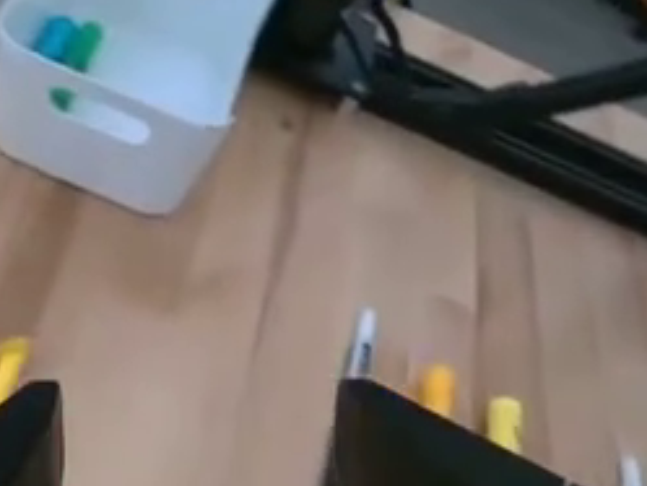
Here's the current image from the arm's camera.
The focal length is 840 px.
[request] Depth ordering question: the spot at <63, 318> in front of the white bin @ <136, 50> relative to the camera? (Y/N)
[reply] Y
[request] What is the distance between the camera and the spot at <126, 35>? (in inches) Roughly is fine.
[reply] About 23 in.
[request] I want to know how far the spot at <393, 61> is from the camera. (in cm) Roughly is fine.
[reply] Its depth is about 68 cm.
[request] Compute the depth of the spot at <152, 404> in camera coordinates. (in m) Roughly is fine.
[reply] That's 0.41 m.
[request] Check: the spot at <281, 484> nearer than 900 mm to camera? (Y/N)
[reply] Y
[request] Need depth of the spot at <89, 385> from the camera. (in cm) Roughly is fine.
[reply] Looks like 40 cm.
